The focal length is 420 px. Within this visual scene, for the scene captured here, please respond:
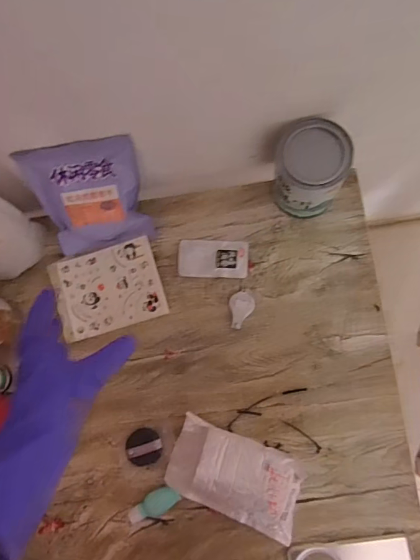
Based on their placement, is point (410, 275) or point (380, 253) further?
point (380, 253)

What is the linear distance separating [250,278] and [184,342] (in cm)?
14.1

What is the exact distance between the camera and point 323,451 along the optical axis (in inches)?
23.66

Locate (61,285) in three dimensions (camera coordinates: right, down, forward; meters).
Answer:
(-0.238, 0.008, 0.666)

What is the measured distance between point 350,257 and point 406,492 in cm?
34.3

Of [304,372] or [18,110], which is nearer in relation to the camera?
[304,372]

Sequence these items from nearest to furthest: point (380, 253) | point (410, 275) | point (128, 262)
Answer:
1. point (128, 262)
2. point (410, 275)
3. point (380, 253)

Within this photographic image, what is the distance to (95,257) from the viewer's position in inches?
26.60

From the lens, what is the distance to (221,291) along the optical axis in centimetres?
64.7

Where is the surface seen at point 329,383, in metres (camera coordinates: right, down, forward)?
(0.178, 0.155, 0.620)

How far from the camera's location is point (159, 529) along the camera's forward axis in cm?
60.5

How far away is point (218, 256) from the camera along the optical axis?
658mm

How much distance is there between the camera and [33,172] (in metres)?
0.565

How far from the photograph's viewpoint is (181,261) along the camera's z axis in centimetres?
66.1

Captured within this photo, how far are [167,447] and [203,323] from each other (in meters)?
0.190

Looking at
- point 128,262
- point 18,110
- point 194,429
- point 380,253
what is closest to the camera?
point 194,429

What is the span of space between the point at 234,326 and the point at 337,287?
0.557ft

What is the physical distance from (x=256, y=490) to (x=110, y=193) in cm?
45.4

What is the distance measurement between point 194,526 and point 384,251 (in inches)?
40.54

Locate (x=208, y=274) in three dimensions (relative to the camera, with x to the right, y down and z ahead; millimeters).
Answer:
(-2, -8, 659)

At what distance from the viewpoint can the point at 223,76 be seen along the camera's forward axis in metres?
1.050

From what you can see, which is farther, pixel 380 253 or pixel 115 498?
pixel 380 253

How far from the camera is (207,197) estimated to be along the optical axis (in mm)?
691
